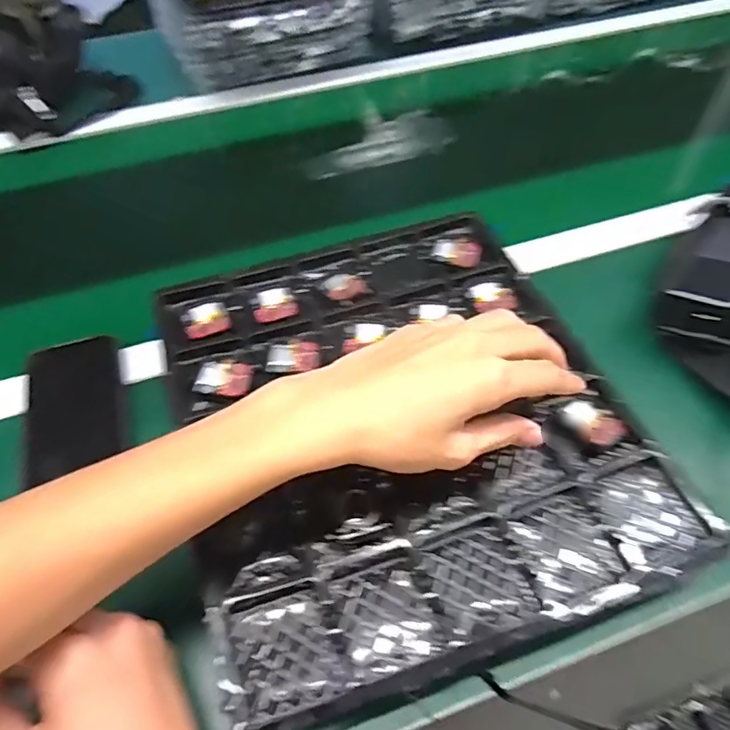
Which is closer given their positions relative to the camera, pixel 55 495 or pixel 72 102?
pixel 55 495

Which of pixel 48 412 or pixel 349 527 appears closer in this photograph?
pixel 349 527

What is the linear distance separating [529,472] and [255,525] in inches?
7.82

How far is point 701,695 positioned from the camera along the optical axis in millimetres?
912

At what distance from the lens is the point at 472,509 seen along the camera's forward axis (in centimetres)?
33.6

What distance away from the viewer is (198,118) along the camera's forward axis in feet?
2.54

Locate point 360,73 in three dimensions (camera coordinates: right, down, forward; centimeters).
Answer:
(-0.8, -45.5, 81.0)

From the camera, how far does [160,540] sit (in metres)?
0.23

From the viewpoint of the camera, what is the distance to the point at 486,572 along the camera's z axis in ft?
1.03

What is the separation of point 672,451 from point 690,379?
0.06 meters

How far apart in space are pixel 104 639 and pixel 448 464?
0.659ft

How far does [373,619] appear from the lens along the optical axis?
0.977 feet

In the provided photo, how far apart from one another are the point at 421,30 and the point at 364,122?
16.6 cm

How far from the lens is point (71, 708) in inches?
9.29

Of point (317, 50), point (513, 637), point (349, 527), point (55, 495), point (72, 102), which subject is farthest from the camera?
point (317, 50)

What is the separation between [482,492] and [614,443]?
0.10 meters

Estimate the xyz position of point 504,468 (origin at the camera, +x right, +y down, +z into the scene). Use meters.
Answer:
(0.095, 0.072, 0.357)

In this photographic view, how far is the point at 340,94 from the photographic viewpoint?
2.836 feet

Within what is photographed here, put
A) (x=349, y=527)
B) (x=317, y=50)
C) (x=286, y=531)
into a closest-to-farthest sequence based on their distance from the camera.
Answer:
(x=349, y=527) < (x=286, y=531) < (x=317, y=50)

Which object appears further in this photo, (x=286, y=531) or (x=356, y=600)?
(x=286, y=531)

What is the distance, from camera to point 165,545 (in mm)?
236

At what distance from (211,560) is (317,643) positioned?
108mm

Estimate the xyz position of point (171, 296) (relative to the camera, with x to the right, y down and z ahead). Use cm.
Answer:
(-16.8, -5.9, 43.5)
